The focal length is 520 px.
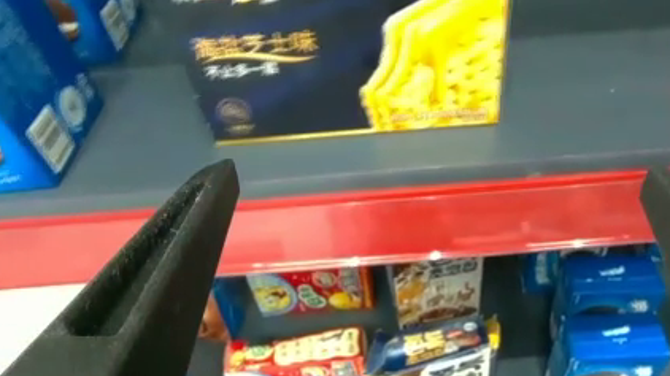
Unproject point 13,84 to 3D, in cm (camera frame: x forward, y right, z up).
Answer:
(27.7, -15.6, 5.0)

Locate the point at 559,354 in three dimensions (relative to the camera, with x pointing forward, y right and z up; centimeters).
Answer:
(50.5, 23.2, -17.2)

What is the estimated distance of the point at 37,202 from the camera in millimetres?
292

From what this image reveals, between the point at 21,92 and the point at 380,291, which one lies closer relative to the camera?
the point at 21,92

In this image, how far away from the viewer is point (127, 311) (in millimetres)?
88

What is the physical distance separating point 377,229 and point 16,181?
0.19 meters

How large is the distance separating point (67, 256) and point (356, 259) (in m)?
0.15

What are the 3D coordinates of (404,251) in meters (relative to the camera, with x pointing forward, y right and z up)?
(0.279, 0.038, -0.034)

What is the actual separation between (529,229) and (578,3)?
0.20 metres

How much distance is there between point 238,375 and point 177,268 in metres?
0.52

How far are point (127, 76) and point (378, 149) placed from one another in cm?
19.2

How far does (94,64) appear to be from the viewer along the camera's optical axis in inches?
15.29

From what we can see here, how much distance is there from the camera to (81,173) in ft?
1.00

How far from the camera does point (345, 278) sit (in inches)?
25.33

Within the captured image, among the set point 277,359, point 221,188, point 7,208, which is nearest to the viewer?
point 221,188

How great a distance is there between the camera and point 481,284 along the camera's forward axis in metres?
0.66

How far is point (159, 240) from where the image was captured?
0.335 ft

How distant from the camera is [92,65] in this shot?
0.39 m

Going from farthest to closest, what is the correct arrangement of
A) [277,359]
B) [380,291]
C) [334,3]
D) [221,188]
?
[380,291], [277,359], [334,3], [221,188]

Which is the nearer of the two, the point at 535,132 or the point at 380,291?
the point at 535,132

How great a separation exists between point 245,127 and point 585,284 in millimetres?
403

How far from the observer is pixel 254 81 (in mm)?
279

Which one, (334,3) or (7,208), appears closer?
(334,3)
